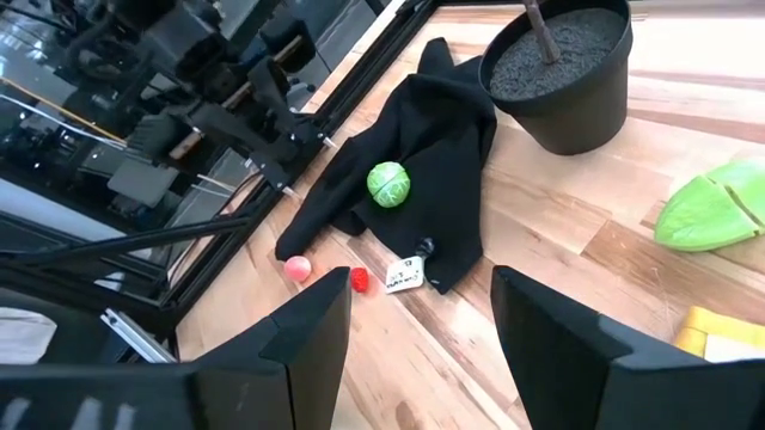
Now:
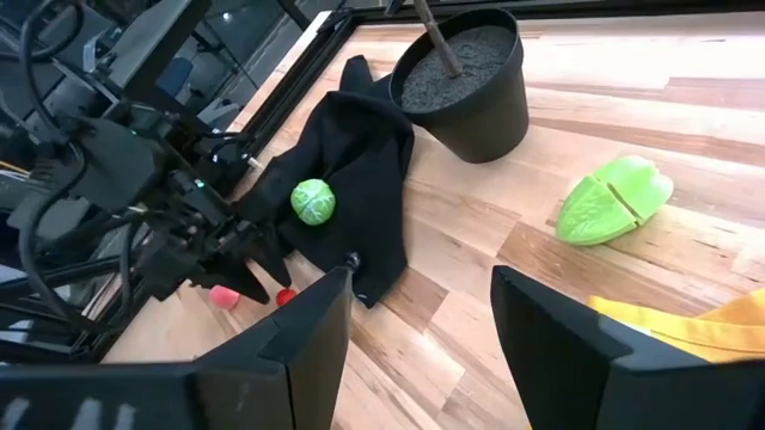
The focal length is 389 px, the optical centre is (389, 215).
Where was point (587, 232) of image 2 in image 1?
[693, 237]
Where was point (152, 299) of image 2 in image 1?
[230, 264]
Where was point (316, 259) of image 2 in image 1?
[388, 241]
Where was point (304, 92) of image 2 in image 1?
[380, 74]
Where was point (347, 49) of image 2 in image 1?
[426, 31]
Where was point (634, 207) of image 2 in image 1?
[756, 214]
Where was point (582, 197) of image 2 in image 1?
[690, 199]
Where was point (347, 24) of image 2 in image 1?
[427, 5]
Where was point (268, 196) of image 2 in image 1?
[343, 176]
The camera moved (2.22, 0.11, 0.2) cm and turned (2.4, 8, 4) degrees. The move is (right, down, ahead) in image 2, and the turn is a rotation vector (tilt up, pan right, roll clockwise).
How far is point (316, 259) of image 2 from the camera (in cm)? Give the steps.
Same point in image 1: (388, 241)
Lens distortion: small
Corrected for the turn = (388, 241) rotated by (-2.4, -8, -4) degrees = (336, 260)
Shift in x = 336 - 316 = 20 px
Pixels from centre = 336 - 389 = -53 px
Depth = (focal length * move right - pixels from centre * move ahead) / shift = (389 * 2.22 - (-53) * 0.2) / 20 = (863.58 - (-10.6)) / 20 = 874.18 / 20 = 43.7 cm
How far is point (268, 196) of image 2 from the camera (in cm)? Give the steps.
Same point in image 1: (343, 176)
Lens distortion: small
Corrected for the turn = (343, 176) rotated by (-2.4, -8, -4) degrees = (285, 197)
Shift in x = 285 - 268 = 17 px
Pixels from centre = 285 - 389 = -104 px
Depth = (focal length * move right - pixels from centre * move ahead) / shift = (389 * 2.22 - (-104) * 0.2) / 17 = (863.58 - (-20.8)) / 17 = 884.38 / 17 = 52.0 cm
